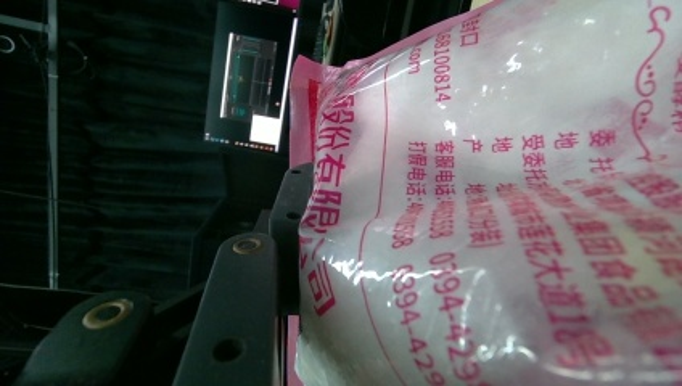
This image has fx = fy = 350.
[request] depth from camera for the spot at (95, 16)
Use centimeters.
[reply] About 195.9 centimeters.
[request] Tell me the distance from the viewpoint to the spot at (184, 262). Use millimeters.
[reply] About 2351 millimeters.
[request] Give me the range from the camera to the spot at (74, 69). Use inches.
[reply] About 79.8 inches.
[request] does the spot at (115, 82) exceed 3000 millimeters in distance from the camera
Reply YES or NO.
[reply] NO.
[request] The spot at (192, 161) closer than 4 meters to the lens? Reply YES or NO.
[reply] YES.
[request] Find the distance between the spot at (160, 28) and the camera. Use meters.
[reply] About 1.992 meters.
